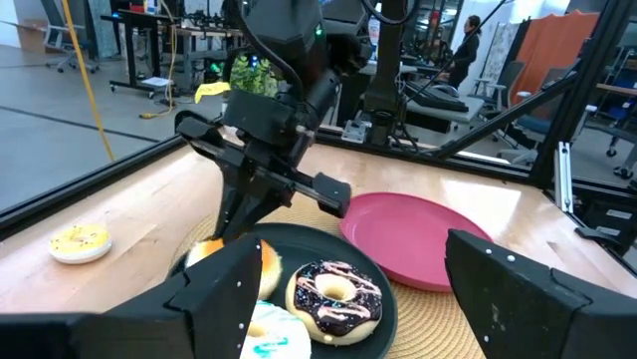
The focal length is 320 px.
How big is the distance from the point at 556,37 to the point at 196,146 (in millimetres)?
4278

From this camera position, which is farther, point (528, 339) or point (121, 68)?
point (121, 68)

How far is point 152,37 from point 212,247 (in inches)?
181.12

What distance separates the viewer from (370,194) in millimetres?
476

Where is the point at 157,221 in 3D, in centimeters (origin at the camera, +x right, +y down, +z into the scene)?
(-19.7, 4.7, 38.6)

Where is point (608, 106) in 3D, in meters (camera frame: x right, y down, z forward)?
(3.613, -0.962, 4.011)

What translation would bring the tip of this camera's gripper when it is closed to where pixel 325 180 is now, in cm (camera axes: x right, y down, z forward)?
(-0.6, -2.1, 17.0)

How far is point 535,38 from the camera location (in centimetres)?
355.9

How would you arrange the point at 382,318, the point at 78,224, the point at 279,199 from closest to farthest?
1. the point at 382,318
2. the point at 279,199
3. the point at 78,224

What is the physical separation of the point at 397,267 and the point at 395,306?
8.3cm

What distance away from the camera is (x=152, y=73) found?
4343 millimetres

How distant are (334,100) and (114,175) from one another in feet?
1.11

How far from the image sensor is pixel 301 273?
28.5cm

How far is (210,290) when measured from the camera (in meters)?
0.07

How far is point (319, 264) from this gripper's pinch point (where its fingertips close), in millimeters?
198

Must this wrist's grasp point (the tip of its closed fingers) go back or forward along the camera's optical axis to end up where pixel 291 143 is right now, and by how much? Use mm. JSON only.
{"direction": "forward", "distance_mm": 174}

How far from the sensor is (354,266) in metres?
0.33

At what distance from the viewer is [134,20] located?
3.76 m

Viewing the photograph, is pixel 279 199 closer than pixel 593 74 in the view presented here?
Yes

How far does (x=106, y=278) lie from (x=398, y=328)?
272mm

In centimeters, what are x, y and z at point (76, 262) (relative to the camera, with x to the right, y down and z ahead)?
(-23.1, 7.5, 30.1)

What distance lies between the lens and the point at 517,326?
0.236ft

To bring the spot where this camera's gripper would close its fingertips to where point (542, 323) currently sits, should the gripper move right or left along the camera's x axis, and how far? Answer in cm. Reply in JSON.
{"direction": "right", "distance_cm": 3.5}

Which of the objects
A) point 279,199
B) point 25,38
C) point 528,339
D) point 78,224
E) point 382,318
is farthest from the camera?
point 25,38

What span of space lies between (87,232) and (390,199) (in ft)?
1.24

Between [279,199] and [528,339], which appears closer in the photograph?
[528,339]

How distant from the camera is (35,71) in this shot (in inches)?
172.12
